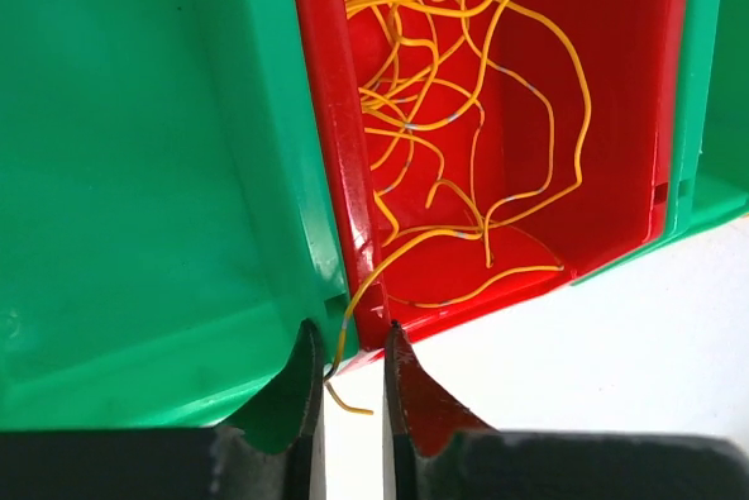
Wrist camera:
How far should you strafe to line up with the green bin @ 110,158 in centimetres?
left 8.5
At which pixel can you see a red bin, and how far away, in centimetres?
628,123, 16.3 cm
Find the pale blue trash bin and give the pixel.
No pale blue trash bin in view.
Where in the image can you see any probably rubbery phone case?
No probably rubbery phone case in this image.
